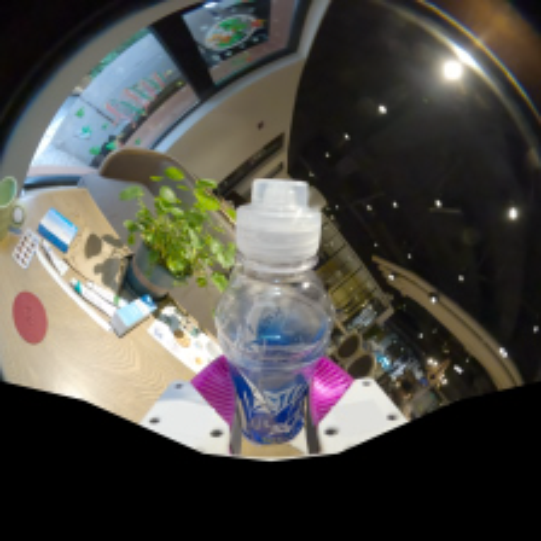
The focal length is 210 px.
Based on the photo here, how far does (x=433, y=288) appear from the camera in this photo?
3.506m

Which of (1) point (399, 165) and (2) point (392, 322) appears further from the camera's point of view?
(2) point (392, 322)

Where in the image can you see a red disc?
(30, 315)

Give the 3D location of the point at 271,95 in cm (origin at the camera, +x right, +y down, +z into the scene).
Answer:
(-0.1, -188.5, 169.0)

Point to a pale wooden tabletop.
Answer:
[68,339]

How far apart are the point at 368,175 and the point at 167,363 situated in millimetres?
3990

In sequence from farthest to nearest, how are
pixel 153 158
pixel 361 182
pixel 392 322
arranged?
pixel 392 322
pixel 361 182
pixel 153 158

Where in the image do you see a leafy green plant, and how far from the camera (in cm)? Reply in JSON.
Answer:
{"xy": [182, 233], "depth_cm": 38.0}

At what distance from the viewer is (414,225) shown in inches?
122.77

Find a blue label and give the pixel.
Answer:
(271, 392)

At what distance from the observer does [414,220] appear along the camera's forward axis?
3.030 m

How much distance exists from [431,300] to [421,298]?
1.519 feet

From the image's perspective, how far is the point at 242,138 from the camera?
2394 millimetres

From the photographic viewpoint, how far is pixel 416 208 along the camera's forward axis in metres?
2.765

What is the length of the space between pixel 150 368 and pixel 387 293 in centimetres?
626.2

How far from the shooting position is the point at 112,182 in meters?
0.879

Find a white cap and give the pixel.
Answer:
[278,223]

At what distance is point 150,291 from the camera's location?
421mm

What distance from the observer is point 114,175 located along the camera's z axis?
898mm

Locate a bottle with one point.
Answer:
[274,327]

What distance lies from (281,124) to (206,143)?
157.3 centimetres

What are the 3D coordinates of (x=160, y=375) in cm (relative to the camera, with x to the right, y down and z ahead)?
(-21.8, 20.8, 33.2)
